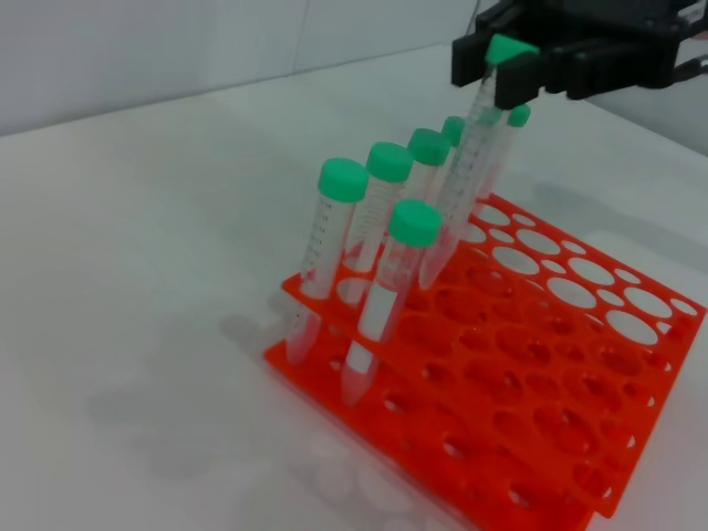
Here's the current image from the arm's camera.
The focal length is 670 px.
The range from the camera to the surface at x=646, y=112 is 889 millimeters.
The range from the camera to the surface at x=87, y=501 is 264 millimeters.
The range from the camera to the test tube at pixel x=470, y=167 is 328 millimeters.
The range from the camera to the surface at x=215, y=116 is 563 millimeters.
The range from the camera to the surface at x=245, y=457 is 300 millimeters.
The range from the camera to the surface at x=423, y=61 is 854 millimeters.
